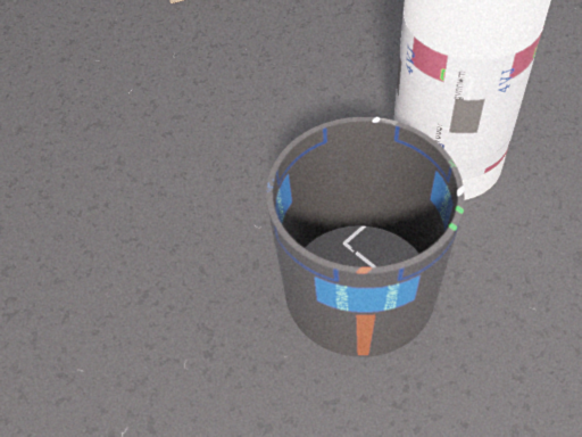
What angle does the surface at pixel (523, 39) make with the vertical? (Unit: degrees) about 0 degrees
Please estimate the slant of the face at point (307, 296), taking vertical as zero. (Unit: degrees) about 2 degrees
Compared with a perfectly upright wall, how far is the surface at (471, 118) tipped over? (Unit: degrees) about 0 degrees
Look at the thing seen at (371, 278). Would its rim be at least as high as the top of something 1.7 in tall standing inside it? yes
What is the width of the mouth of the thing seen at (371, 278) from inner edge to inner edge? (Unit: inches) about 2.5 in
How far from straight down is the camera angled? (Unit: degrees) about 36 degrees
